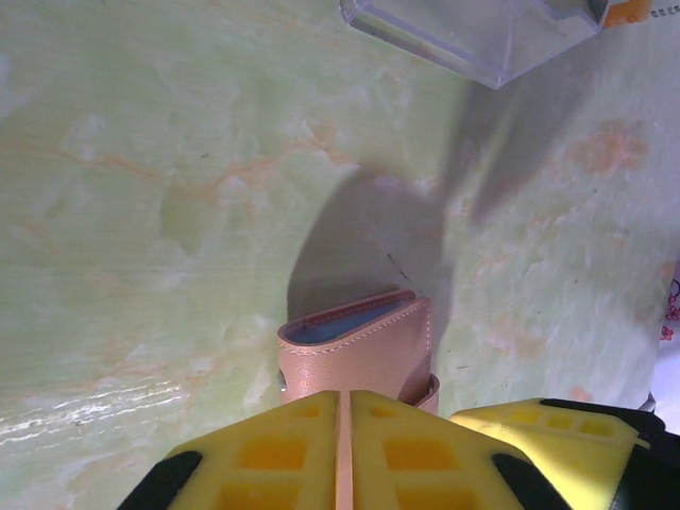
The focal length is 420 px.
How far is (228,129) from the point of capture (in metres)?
0.125

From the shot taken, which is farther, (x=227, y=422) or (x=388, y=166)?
(x=388, y=166)

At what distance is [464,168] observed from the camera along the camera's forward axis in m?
0.206

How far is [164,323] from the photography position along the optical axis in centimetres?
12.2

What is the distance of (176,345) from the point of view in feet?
0.411

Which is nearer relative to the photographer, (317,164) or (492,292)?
(317,164)

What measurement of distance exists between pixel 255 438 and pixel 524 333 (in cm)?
25.5

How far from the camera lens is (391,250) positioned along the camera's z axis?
0.592 ft

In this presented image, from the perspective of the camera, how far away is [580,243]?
0.320 m

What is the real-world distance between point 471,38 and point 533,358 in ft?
0.726

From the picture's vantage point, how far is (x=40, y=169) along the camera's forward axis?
0.097 meters

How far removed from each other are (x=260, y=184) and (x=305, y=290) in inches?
1.67

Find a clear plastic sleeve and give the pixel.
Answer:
(468, 37)

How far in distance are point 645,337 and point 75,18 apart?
625 millimetres

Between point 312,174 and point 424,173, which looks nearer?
point 312,174

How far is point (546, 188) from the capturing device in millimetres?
267

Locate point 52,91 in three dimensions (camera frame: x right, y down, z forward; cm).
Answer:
(-6.7, -3.8, 9.6)

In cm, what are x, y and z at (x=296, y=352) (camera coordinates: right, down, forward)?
(-1.4, 3.1, 13.2)

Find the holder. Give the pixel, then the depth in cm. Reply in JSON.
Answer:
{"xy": [356, 355], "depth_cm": 14.3}
